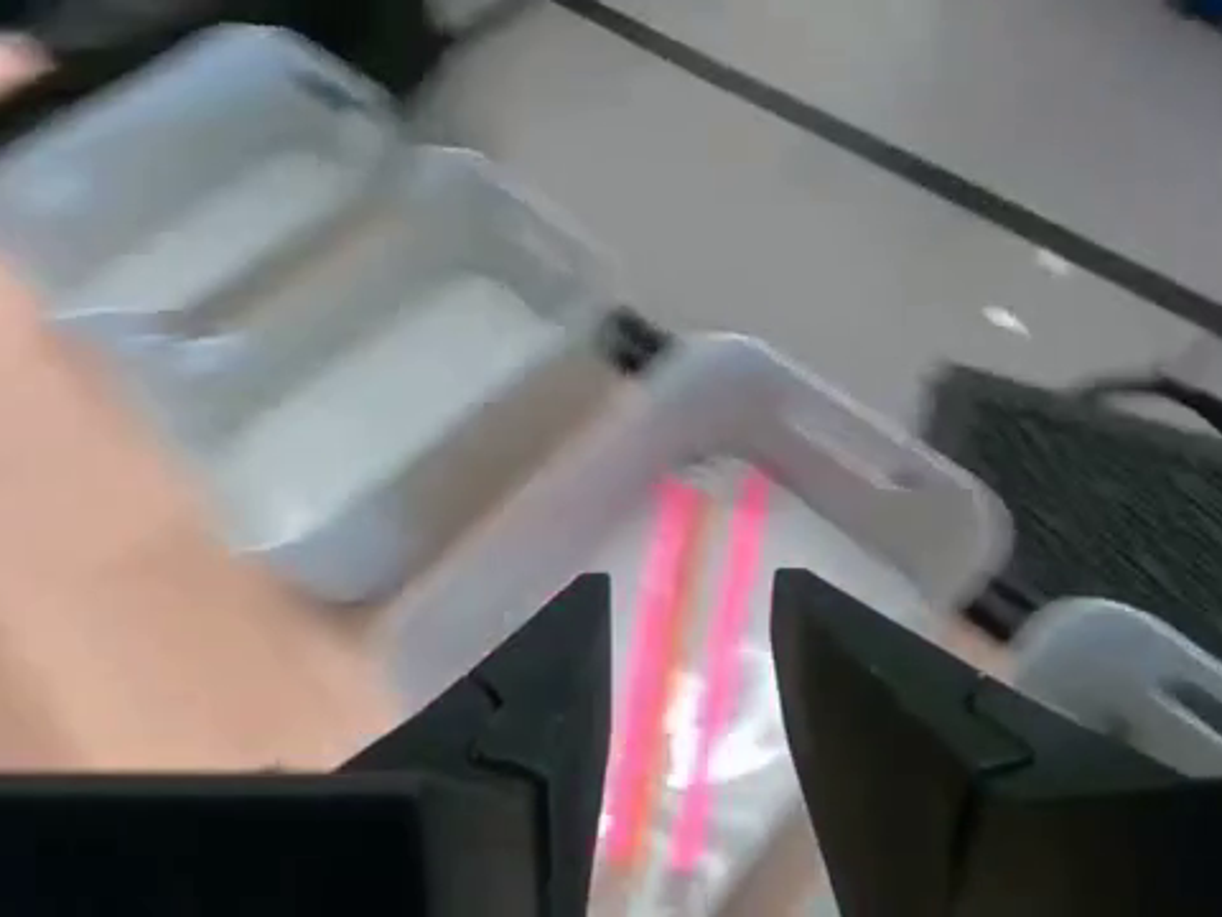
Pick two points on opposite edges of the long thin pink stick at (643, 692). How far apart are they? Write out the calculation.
True size ≈ 15.8 cm
Opposite edges: (614, 860), (680, 483)
Apparent size = sqrt((680 - 614)^2 + (860 - 483)^2) = 383 px
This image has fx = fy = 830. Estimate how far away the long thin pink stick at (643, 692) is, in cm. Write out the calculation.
Depth = focal length * true size / apparent size = 830 * 15.8 / 383 = 34.2 cm
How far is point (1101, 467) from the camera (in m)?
0.68
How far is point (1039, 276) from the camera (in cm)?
149.7
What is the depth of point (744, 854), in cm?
30.4
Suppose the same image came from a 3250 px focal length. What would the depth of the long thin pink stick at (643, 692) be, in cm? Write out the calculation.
Depth = focal length * true size / apparent size = 3250 * 15.8 / 383 = 134.1 cm
